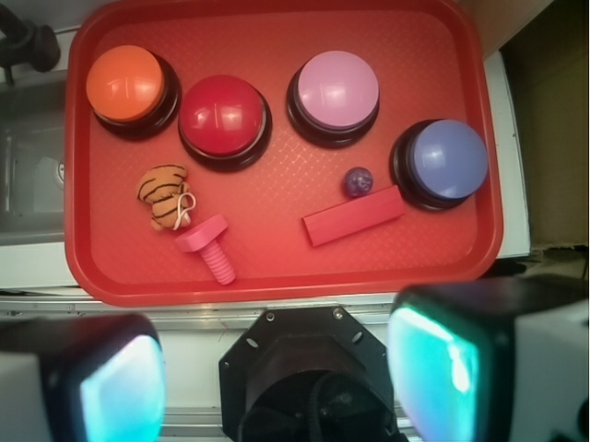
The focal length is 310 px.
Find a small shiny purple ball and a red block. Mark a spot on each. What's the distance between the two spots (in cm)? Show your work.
Small shiny purple ball: pixel (359, 181), depth: about 26.2 cm
Red block: pixel (355, 215), depth: about 27.3 cm
Difference across the image: about 2.9 cm
Depth difference = 27.3 - 26.2 = 1.1 cm
Straight-line distance = sqrt(difference across the image^2 + depth difference^2) = sqrt(2.9^2 + 1.1^2) = 3.1 cm
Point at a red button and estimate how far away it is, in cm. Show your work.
Pixel: (223, 115)
Edges: (179, 116), (264, 116)
Size in pixels = 264 - 179 = 85 px
True size: about 7.2 cm
Depth = focal length * true size / size in pixels = 310 * 7.2 / 85 = 26.3 cm
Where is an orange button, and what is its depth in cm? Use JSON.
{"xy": [130, 85], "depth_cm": 25.3}
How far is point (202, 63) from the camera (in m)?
0.290
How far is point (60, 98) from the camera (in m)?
0.290
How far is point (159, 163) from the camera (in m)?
0.285
